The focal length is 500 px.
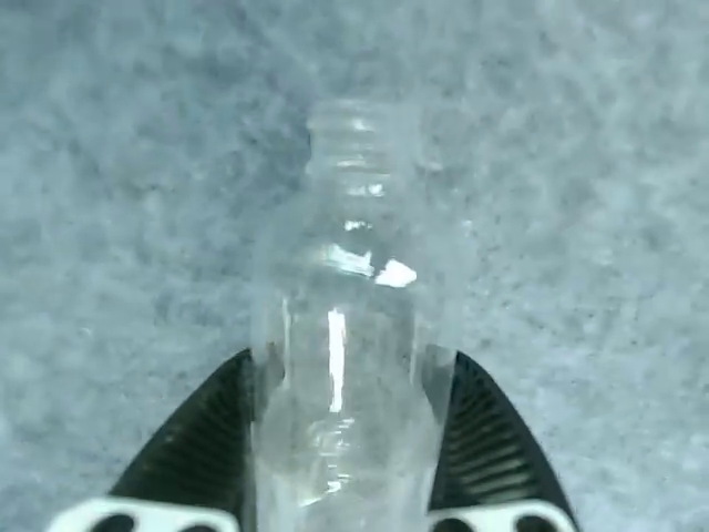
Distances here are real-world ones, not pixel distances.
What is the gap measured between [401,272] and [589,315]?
51 mm

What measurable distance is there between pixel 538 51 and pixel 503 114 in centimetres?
1.4

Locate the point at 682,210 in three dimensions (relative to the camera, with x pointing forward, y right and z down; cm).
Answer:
(11.4, 7.2, -1.3)

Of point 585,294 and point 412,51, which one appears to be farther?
point 585,294

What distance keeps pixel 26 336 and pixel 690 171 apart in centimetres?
16.1

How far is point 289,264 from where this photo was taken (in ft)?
0.362

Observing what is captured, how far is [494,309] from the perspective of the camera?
12.3cm

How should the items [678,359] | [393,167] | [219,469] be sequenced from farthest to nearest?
[678,359] > [393,167] > [219,469]

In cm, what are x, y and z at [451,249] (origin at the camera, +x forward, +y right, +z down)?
(11.5, 1.9, -0.4)

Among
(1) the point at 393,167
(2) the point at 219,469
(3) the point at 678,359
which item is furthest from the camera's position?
(3) the point at 678,359

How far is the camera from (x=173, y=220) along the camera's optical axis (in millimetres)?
113

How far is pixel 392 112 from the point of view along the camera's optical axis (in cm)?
10.5

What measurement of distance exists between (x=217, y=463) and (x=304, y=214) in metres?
0.052

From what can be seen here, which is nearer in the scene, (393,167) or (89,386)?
(393,167)

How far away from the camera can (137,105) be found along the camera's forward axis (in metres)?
0.104

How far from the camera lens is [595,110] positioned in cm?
10.5

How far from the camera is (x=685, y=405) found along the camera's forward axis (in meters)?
0.134

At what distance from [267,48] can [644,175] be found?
8.5cm

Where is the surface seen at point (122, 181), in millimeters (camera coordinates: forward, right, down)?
(110, -54, -19)

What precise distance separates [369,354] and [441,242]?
3.0 centimetres

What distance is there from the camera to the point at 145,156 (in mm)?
108

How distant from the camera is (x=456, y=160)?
0.109 meters

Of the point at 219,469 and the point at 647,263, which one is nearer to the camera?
the point at 219,469
